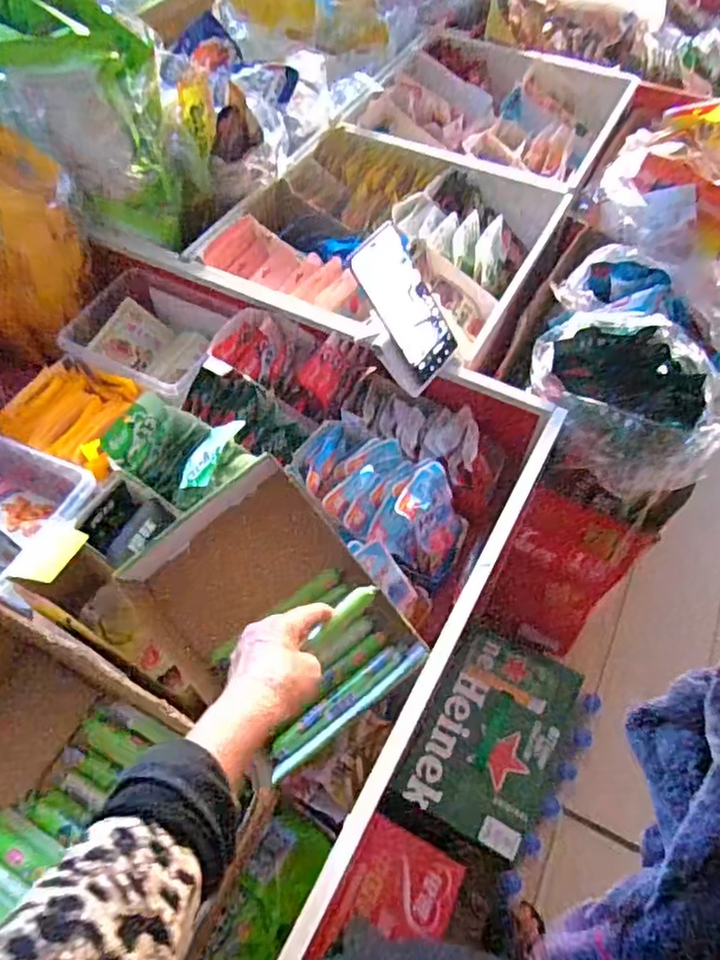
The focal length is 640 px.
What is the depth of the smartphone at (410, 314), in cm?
69.7
